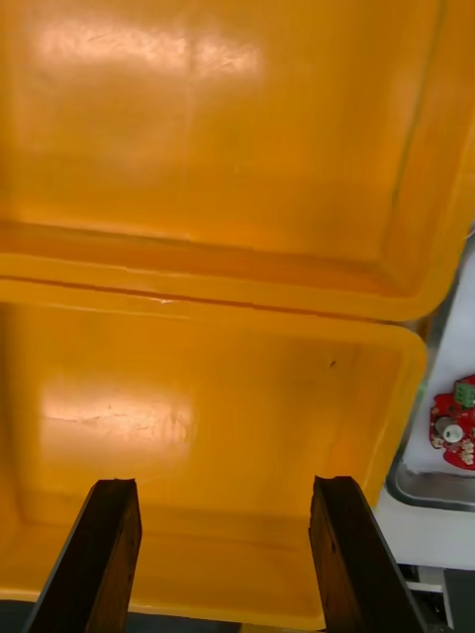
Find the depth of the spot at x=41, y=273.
23.8 cm
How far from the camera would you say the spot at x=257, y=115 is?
26.2 cm
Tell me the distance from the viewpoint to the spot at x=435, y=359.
31.9 cm
